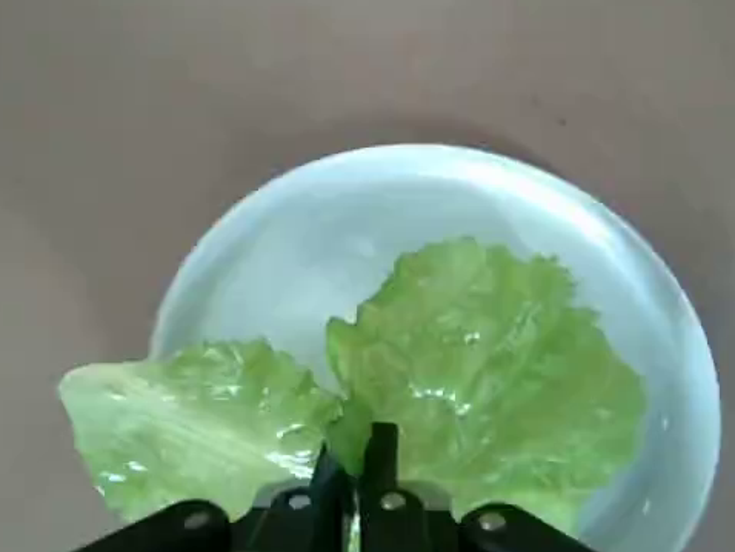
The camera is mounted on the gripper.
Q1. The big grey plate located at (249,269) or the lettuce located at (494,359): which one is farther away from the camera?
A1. the big grey plate

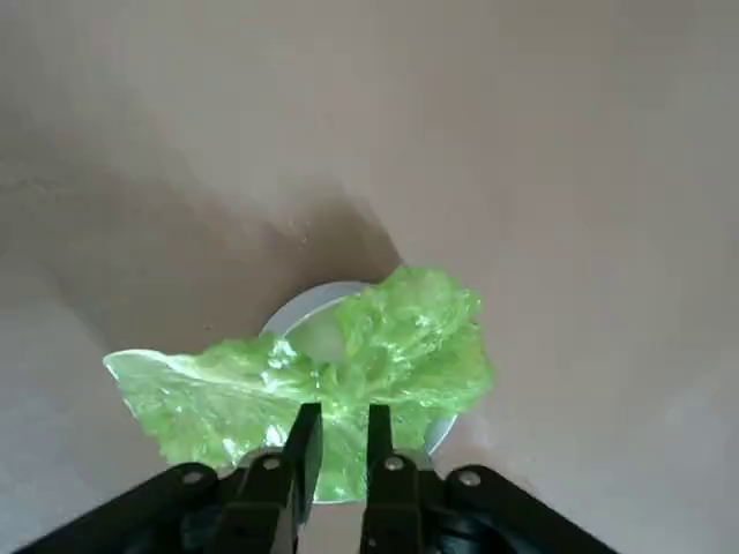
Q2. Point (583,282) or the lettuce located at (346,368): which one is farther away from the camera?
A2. point (583,282)

